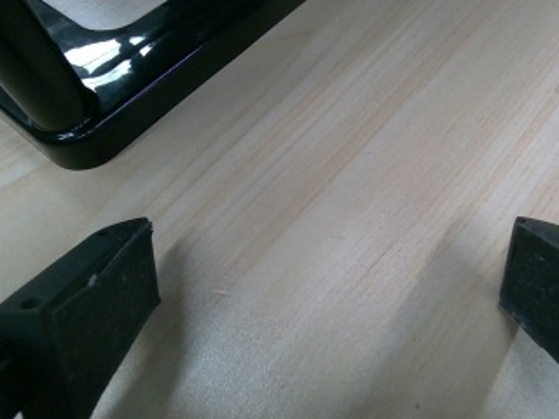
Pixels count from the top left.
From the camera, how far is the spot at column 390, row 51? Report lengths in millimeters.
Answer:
139 mm
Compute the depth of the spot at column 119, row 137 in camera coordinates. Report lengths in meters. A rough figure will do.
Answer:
0.12 m
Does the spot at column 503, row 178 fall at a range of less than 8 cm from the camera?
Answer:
No
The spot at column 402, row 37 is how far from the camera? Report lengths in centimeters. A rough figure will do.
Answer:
14 cm
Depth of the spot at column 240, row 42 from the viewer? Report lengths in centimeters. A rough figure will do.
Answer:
14 cm
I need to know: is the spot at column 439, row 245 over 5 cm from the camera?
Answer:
Yes
